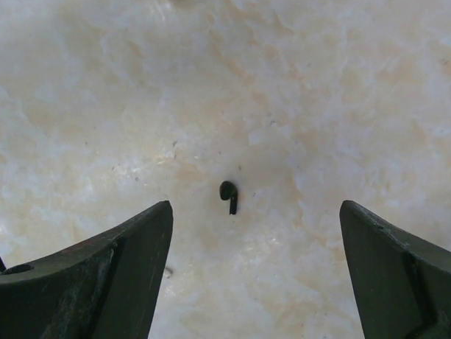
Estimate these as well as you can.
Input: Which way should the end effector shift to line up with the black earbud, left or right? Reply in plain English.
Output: Going by the photo, left.
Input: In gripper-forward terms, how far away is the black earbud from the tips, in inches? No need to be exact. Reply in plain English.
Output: It's 3 in.
